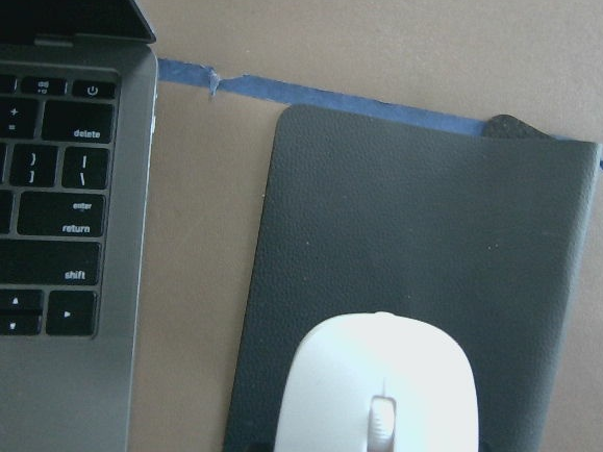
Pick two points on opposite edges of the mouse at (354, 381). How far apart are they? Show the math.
True span ≈ 5.3 cm
Opposite edges: (286, 381), (473, 381)
Apparent span = 473 - 286 = 187 px
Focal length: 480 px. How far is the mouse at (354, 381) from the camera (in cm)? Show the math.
Depth = focal length * true span / apparent span = 480 * 5.3 / 187 = 13.6 cm
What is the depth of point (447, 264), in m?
0.215
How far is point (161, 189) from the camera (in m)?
0.204
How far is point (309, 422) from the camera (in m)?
0.131
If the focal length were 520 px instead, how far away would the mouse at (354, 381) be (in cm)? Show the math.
Depth = focal length * true span / apparent span = 520 * 5.3 / 187 = 14.7 cm
